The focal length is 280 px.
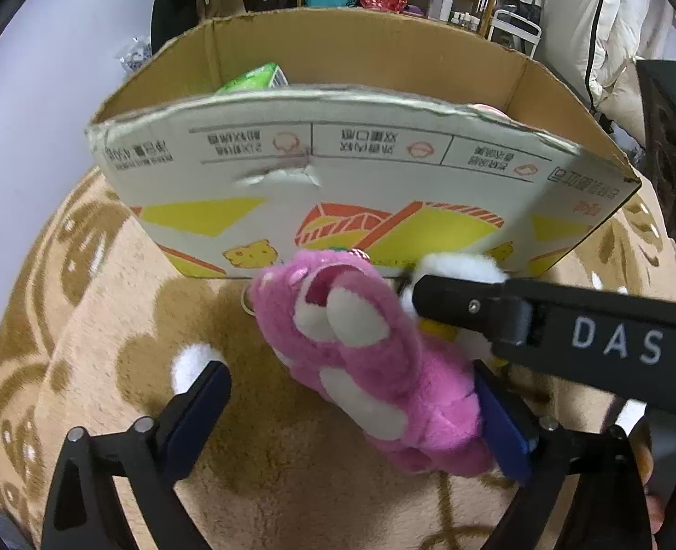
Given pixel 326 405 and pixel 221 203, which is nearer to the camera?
pixel 221 203

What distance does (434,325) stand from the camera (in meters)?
0.12

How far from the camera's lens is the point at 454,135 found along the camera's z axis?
71 millimetres

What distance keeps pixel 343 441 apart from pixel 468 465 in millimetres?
60

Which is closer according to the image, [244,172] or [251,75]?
[244,172]

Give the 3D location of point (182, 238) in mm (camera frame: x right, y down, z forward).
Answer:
(-70, -17, 115)

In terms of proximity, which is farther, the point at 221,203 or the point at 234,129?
the point at 221,203

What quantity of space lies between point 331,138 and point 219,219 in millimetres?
58

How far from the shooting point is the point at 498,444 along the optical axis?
68mm

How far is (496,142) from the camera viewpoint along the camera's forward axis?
0.07 metres

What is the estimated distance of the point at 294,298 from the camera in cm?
9.6

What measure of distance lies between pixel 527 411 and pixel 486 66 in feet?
0.75

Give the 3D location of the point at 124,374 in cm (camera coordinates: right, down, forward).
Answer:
(-12.1, 5.5, 12.0)

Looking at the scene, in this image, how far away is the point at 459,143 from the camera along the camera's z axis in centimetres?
7.4

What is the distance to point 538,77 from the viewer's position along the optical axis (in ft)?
0.44

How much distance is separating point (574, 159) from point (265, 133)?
0.11m

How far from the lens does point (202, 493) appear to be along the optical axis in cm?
9.6

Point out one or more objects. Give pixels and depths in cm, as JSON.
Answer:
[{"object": "pink plush bear", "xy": [364, 351], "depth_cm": 7.7}, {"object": "cardboard box", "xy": [350, 134], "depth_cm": 7.2}]
